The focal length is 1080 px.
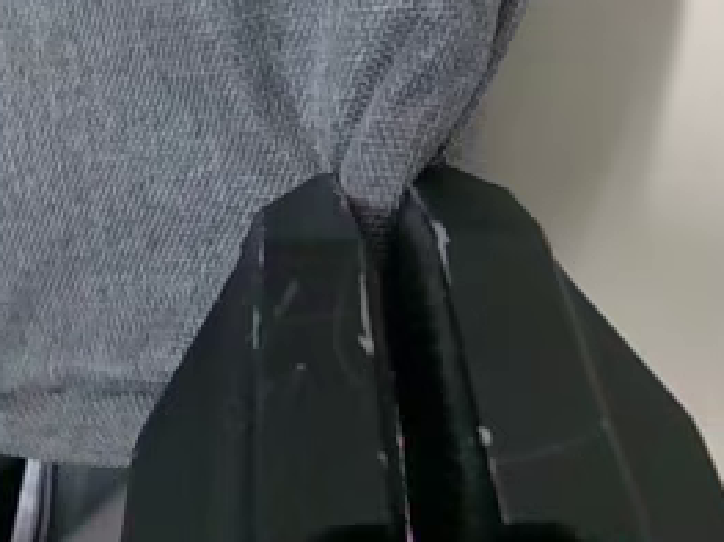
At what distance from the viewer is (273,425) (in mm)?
65

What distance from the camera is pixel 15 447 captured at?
131 mm

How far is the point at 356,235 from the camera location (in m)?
0.080

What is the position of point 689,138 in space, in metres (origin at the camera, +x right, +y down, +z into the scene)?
(0.032, -0.013, 0.108)

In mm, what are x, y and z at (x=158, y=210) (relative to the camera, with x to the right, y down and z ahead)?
(-21, -6, 109)

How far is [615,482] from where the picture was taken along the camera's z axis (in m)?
0.065

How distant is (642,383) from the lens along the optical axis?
70 mm

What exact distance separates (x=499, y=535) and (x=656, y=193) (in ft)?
0.184

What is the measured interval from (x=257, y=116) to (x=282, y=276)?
0.102ft

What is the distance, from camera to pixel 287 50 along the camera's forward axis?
0.328 feet

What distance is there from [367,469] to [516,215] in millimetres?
30

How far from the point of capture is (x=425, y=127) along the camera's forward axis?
0.090 metres

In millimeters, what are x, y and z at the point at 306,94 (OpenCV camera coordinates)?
(-5, -16, 100)

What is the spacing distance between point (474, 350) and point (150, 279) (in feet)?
0.172

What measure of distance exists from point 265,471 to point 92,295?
0.194ft

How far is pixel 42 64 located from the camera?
0.109m

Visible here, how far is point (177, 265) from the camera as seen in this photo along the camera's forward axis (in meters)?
0.111
